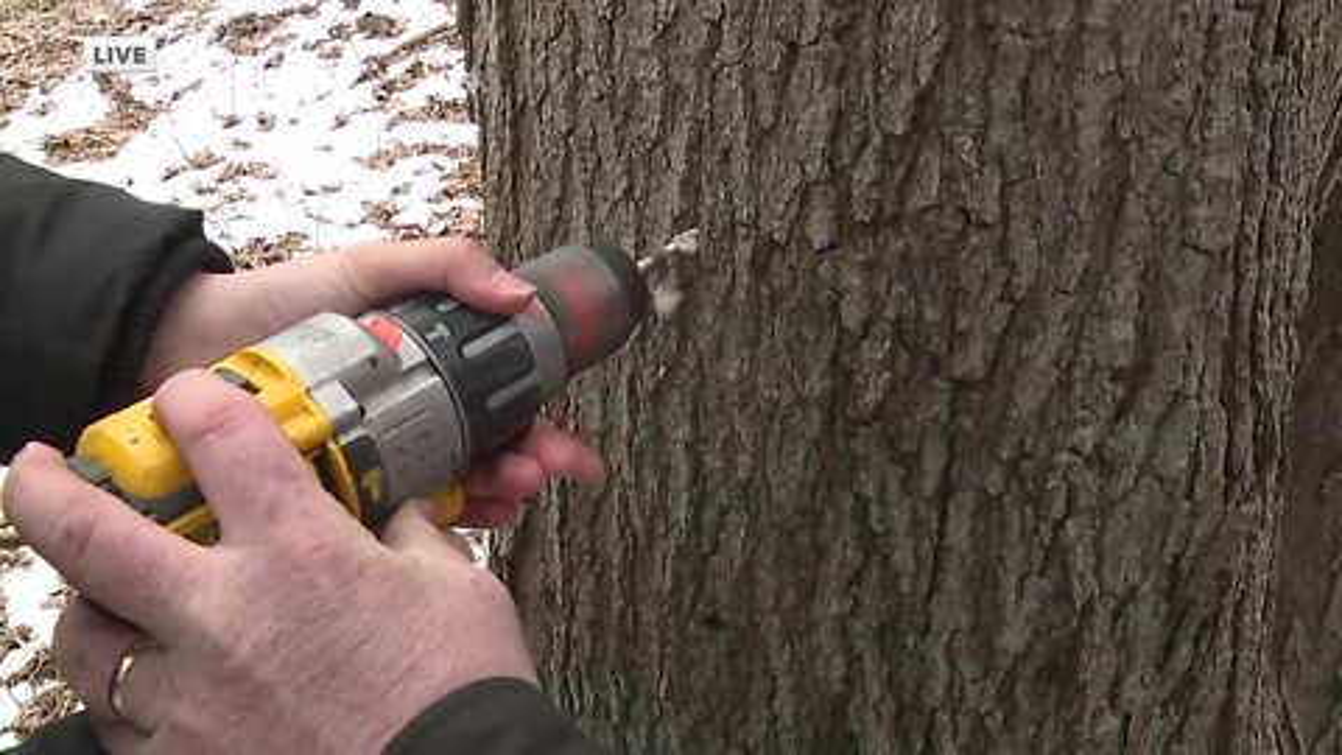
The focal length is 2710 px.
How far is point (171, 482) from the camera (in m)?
0.821
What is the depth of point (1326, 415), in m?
1.280
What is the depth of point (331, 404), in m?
0.850
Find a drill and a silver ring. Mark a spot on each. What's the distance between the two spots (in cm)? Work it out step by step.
Drill: pixel (390, 395), depth ≈ 86.7 cm
Silver ring: pixel (121, 678), depth ≈ 82.1 cm
Gap across the image ≈ 11.4 cm
Depth gap = 86.7 - 82.1 = 4.6 cm
Straight-line distance = √(gap across the image² + depth gap²) = √(11.4² + 4.6²) = 12.3 cm
